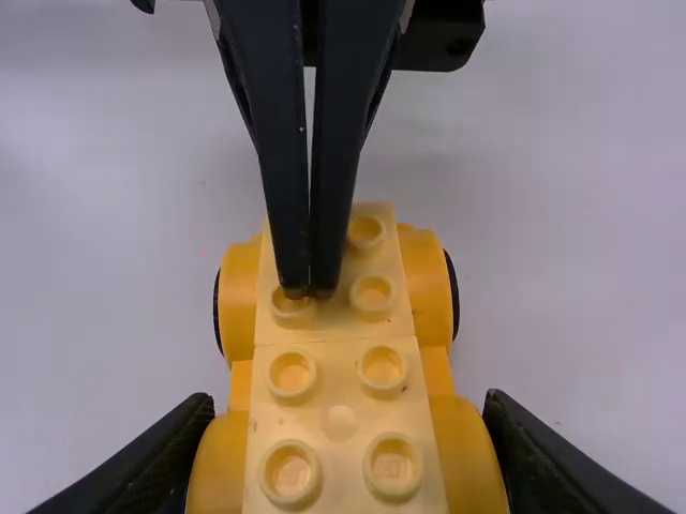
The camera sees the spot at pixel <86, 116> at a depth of 20.6 centimetres.
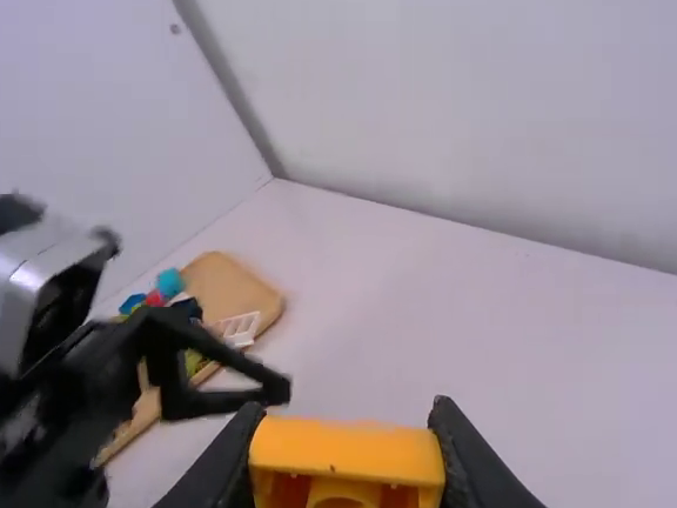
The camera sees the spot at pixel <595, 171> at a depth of 37.4 centimetres.
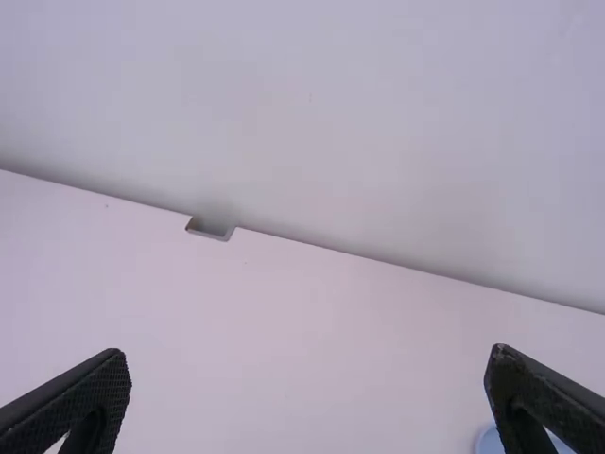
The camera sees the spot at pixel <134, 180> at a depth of 54.4 centimetres.
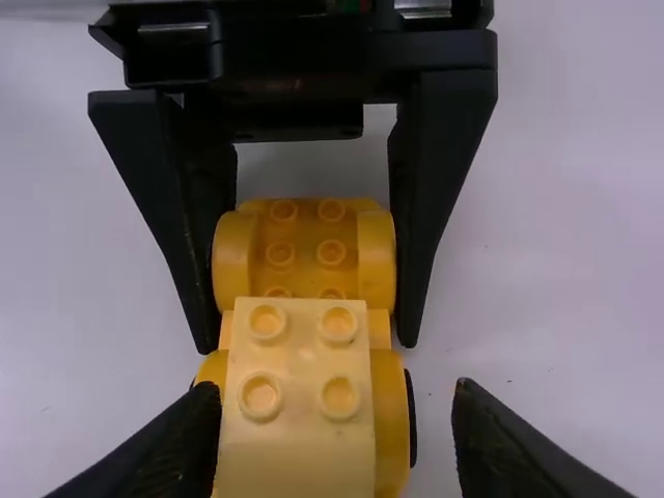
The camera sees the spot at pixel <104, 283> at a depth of 15.5 centimetres.
